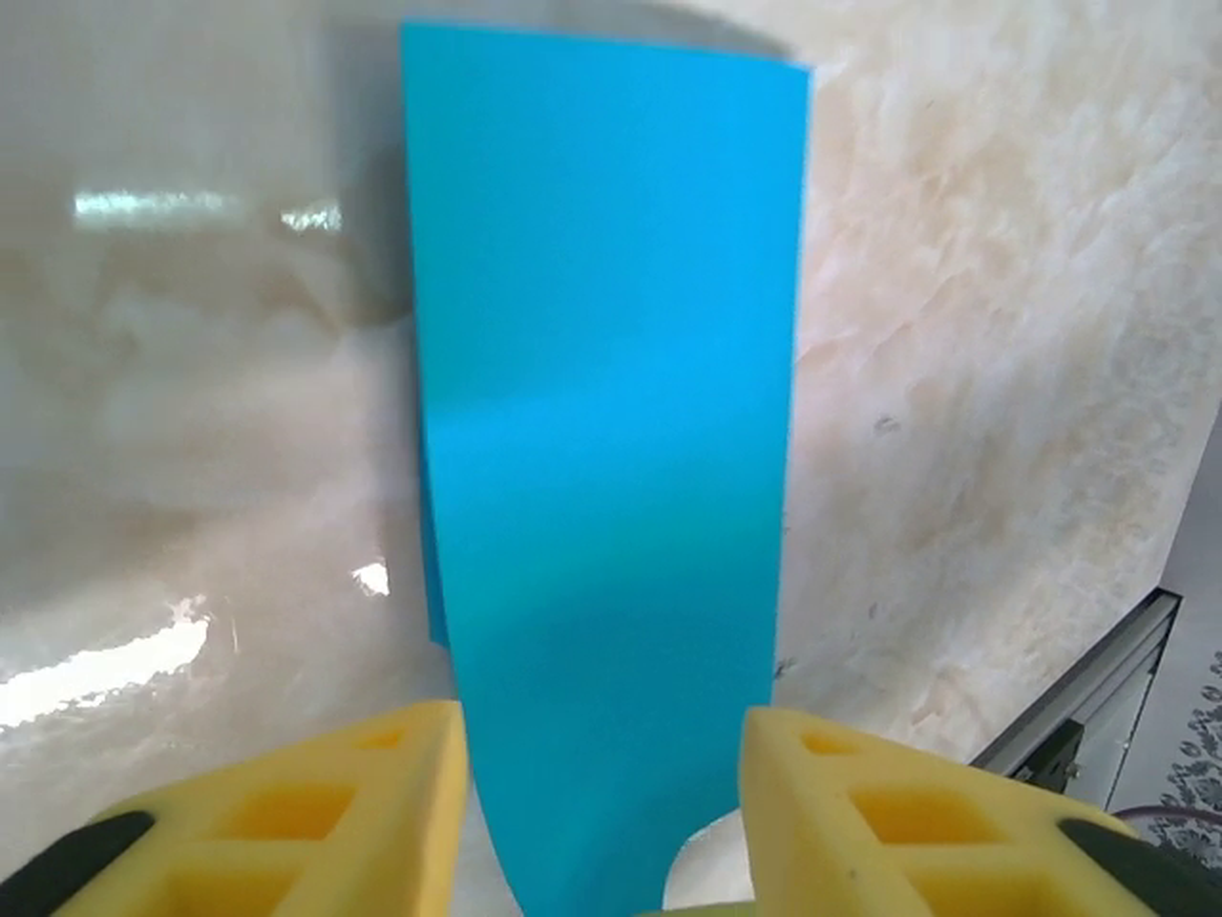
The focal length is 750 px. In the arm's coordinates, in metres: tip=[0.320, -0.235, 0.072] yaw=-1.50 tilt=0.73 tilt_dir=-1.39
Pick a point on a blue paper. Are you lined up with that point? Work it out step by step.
Blue paper: at (604, 199)
Going straight down, the gripper lands at: (396, 571)
Gap right in the image: about 0.041 m
Gap up in the image: about 0.060 m
Image right, in the arm's axes = (cos(yaw), sin(yaw)) = (cos(-1.50), sin(-1.50)) = (0.071, -0.997)
Image up, in the arm's axes = (-sin(yaw), cos(yaw)) = (0.997, 0.071)
Move = gap right * image right + gap up * image up = 0.041 * (0.071, -0.997) + 0.060 * (0.997, 0.071) = (0.063, -0.037) m
New position = tip + move = (0.320, -0.235) + (0.063, -0.037) = (0.383, -0.272) m
Length of the move = sqrt(0.063^2 + (-0.037)^2) = 0.073 m
Lined up (within 0.02 m)? 0.073 >= 0.02, so no
